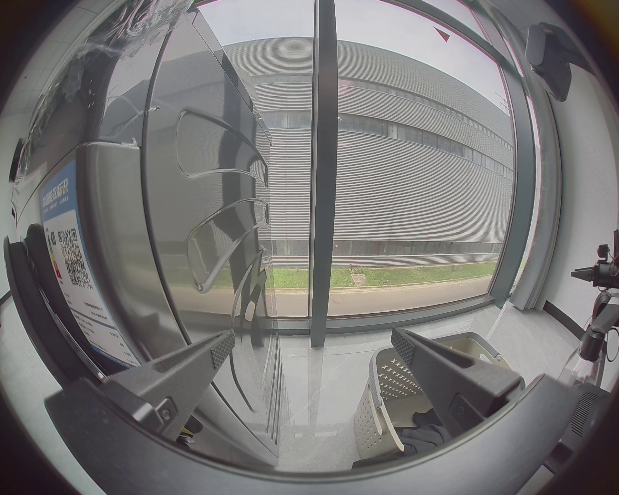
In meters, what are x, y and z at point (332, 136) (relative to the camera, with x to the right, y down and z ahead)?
(0.074, -0.350, 0.470)

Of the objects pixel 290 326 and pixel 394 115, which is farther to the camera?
pixel 290 326

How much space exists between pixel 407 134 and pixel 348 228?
50.8cm

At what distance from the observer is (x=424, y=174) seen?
25.54 inches

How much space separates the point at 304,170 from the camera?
61.4 centimetres

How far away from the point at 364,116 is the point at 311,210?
1.537 feet

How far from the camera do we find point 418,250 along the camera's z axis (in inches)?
30.62

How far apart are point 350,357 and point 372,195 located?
2.376 feet

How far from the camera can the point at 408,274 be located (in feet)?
2.684

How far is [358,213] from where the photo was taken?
2.299 feet

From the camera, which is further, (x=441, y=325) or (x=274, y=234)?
(x=441, y=325)

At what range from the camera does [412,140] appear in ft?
1.956

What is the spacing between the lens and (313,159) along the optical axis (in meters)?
0.536

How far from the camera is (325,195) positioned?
0.522 m

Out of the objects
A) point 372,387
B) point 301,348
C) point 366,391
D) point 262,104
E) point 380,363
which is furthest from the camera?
point 301,348

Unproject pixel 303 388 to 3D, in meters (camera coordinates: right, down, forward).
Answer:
(-0.022, 0.535, 0.514)

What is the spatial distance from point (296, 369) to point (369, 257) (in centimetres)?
59.9

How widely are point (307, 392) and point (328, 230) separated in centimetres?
60.4

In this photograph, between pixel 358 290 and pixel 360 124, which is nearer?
pixel 360 124

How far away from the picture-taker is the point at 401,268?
2.639ft

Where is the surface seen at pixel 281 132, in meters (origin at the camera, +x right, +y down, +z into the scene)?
(-0.107, -0.443, 0.567)

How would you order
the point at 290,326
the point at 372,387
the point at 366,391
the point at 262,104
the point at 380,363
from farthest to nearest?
the point at 290,326 → the point at 262,104 → the point at 380,363 → the point at 366,391 → the point at 372,387

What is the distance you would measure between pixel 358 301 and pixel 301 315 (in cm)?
31.3
